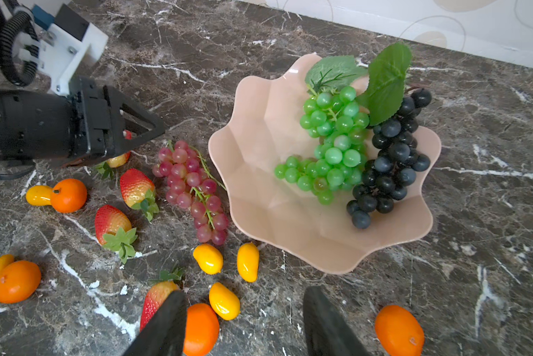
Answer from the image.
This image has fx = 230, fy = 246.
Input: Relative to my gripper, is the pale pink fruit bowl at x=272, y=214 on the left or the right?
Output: right
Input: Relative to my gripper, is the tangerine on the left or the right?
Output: left
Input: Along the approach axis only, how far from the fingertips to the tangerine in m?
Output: roughly 0.079 metres
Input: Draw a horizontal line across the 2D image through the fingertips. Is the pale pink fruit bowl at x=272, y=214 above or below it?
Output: above
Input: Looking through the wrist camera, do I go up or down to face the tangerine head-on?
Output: down
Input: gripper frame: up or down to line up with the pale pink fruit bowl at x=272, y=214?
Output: down
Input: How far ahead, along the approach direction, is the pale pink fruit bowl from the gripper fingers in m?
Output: roughly 0.163 metres
